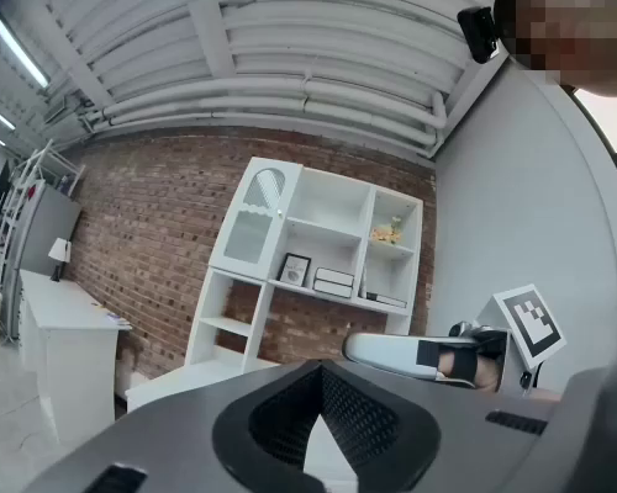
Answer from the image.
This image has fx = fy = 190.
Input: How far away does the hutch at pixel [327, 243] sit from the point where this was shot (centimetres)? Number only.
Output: 109.6
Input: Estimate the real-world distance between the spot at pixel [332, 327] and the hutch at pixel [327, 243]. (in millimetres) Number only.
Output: 508
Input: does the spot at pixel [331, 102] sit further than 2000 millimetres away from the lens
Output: Nope.
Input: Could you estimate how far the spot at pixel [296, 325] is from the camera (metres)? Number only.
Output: 1.050
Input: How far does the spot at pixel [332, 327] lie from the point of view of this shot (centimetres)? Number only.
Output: 104.8
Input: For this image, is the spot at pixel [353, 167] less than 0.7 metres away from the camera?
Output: Nope.
